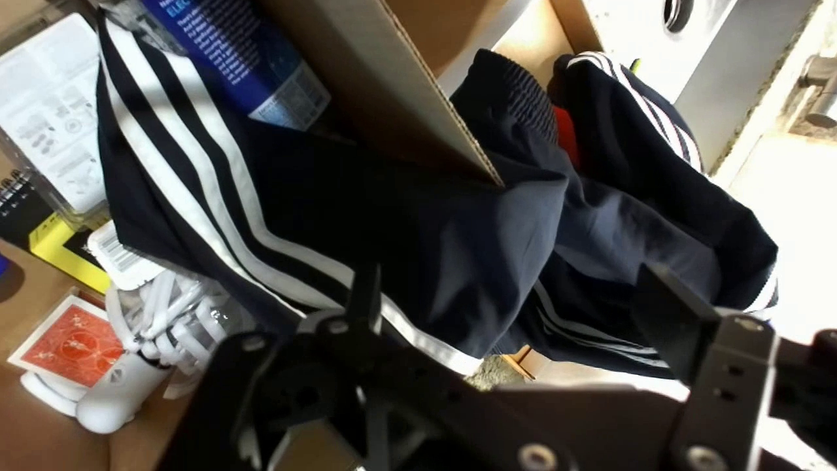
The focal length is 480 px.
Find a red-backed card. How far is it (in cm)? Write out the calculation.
Pixel: (73, 343)
Opposite edges: (42, 322), (100, 378)
Size in the image = sqrt((100 - 42)^2 + (378 - 322)^2) = 81 px
Actual size: about 6.2 cm
Depth = focal length * actual size / size in the image = 480 * 6.2 / 81 = 36.7 cm
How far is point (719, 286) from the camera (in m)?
0.424
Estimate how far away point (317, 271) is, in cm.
25.7
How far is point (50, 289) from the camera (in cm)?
37.7
